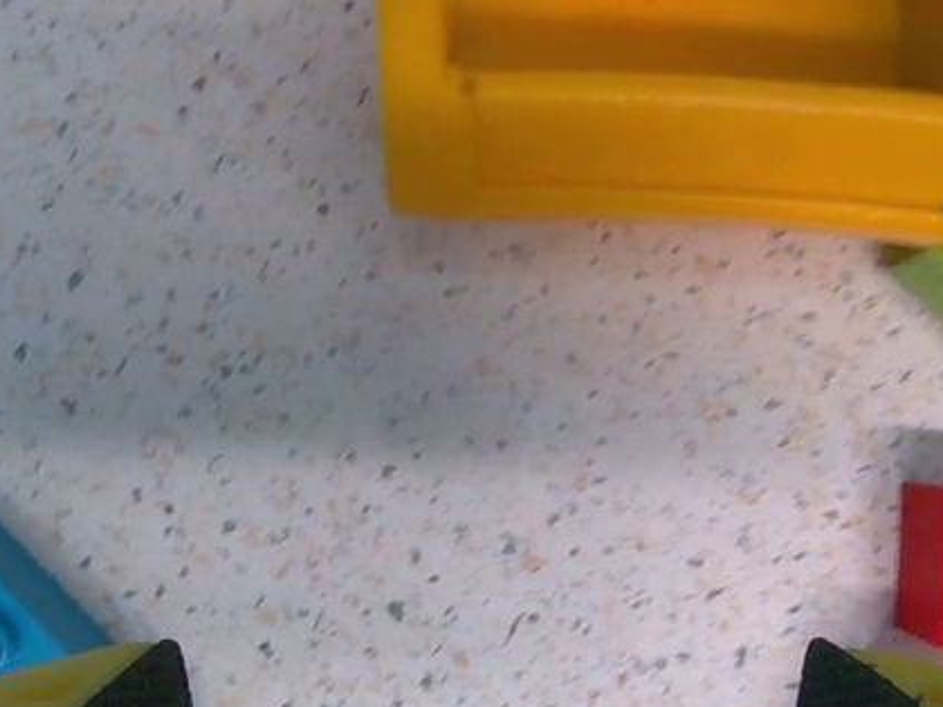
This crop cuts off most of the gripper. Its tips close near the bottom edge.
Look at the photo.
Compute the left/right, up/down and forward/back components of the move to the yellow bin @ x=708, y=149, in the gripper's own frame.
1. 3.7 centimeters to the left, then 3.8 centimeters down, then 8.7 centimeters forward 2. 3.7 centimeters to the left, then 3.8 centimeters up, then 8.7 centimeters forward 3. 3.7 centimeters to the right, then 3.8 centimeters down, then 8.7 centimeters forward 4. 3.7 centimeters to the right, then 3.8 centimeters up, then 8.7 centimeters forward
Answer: 4.
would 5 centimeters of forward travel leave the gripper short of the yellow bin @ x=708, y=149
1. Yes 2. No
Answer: 1.
